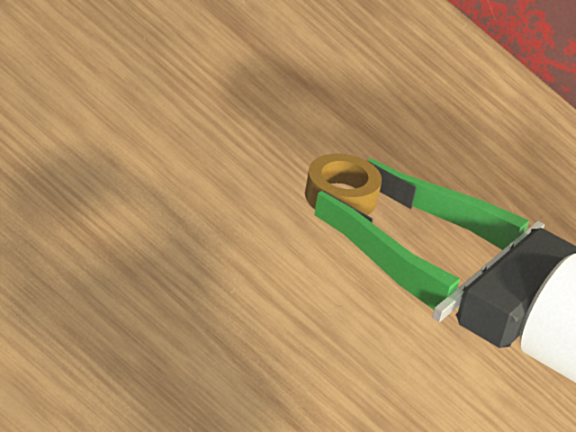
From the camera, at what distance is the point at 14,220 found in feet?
3.477

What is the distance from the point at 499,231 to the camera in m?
0.898

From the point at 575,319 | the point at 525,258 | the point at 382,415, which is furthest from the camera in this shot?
the point at 382,415

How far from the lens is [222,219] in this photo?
42.84 inches

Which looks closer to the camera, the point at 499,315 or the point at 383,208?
the point at 499,315

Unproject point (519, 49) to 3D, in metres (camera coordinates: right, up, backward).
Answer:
(0.370, 0.266, -2.158)

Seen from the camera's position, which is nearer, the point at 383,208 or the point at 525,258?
the point at 525,258

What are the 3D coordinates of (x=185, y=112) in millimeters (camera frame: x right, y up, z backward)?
(-83, 85, -1104)

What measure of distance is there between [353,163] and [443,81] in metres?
0.253

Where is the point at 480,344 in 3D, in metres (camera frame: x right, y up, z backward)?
(0.156, -0.104, -1.099)

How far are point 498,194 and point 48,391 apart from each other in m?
0.402

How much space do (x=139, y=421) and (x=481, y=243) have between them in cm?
31.6

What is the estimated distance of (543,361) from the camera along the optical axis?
83.3 centimetres

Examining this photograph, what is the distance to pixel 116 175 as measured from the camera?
108.2 cm

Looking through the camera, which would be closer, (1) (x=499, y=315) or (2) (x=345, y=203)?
(1) (x=499, y=315)

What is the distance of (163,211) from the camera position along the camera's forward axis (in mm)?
1081

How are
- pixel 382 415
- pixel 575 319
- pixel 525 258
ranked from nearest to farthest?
pixel 575 319 < pixel 525 258 < pixel 382 415

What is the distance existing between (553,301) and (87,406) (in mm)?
396

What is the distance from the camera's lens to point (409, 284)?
2.793 ft

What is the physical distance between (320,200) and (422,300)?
0.326ft

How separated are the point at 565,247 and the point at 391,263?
0.375 feet

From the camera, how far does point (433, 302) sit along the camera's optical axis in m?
0.843

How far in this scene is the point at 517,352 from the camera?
110.3 cm
